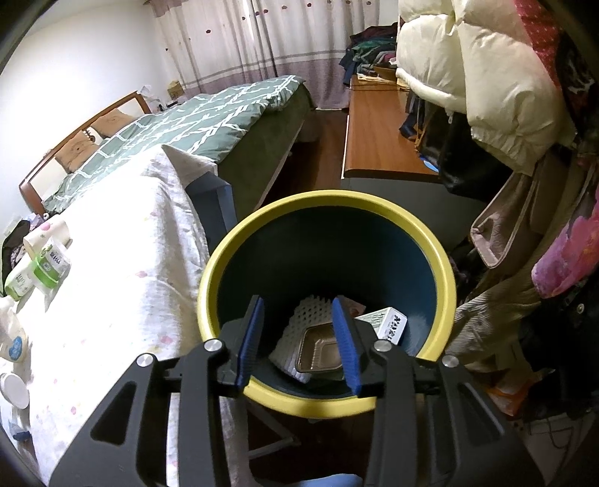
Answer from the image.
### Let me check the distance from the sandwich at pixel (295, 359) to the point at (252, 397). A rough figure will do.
Sandwich not visible

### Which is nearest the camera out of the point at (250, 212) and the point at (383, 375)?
The point at (383, 375)

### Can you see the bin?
Yes

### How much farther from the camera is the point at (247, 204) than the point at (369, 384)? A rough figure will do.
Approx. 898 millimeters

